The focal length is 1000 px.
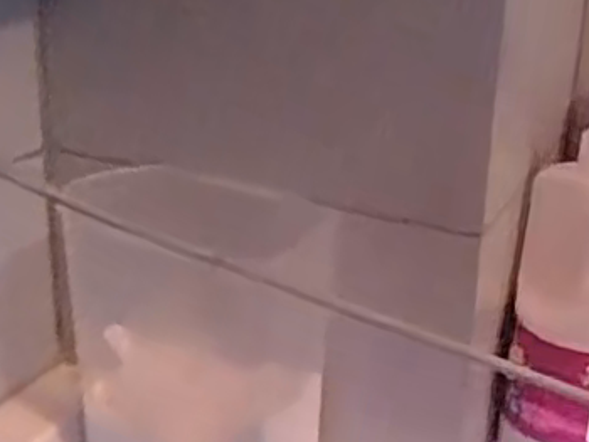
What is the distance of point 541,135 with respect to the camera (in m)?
0.82

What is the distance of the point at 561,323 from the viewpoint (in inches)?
27.72

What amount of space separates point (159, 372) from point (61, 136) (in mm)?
172

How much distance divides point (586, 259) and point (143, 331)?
30.7 centimetres

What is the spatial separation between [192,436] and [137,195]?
169 mm

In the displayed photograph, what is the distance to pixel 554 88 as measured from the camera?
0.76 metres

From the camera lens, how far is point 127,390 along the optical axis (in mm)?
703

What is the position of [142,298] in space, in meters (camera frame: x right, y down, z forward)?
(-0.099, 0.051, 0.688)

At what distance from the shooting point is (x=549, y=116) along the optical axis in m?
0.80

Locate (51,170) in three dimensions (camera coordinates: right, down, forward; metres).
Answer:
(-0.163, -0.035, 0.719)

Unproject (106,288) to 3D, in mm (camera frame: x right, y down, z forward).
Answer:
(-121, 44, 686)

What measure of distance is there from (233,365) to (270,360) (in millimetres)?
27

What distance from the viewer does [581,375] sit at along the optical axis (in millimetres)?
669

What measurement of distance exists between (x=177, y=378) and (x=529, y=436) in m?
0.25

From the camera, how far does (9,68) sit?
68.2cm

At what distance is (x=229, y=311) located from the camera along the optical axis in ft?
2.24

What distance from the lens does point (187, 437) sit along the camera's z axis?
70.1cm
